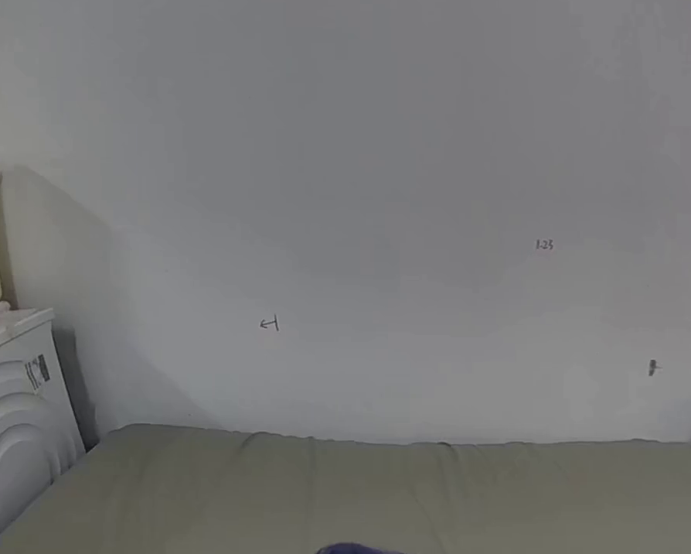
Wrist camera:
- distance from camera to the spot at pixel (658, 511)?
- It's 64.4 centimetres away.
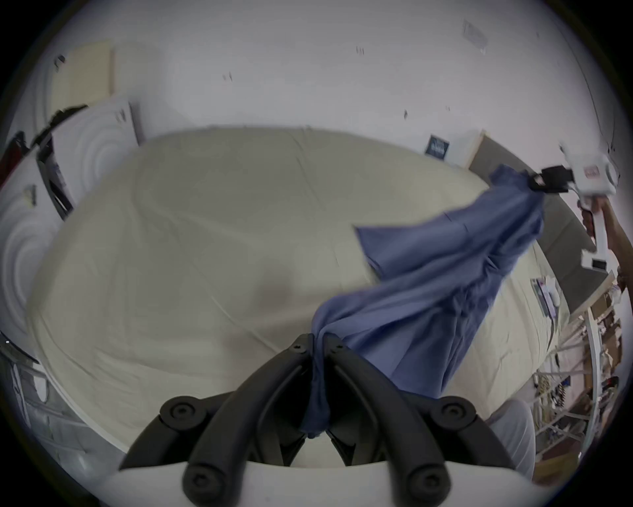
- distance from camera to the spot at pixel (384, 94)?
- It's 71.9 centimetres away.
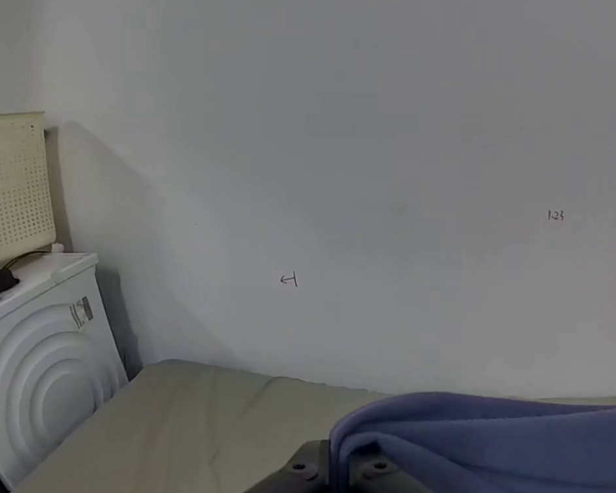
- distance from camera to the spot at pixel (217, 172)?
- It's 94.0 centimetres away.
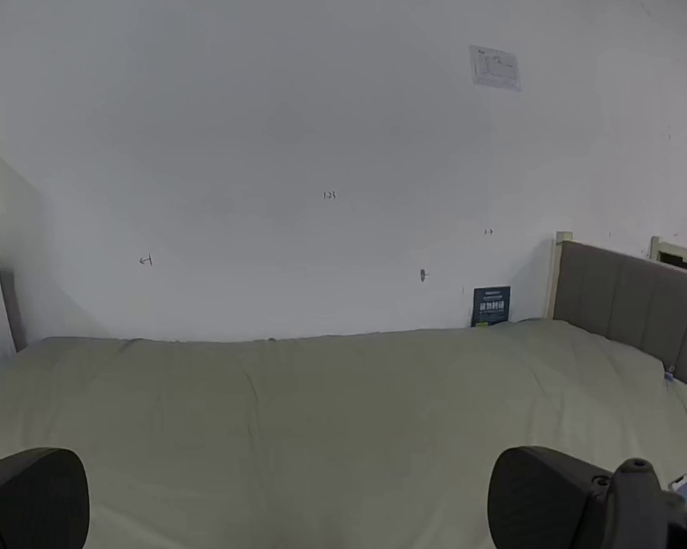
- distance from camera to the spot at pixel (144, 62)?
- It's 94.9 centimetres away.
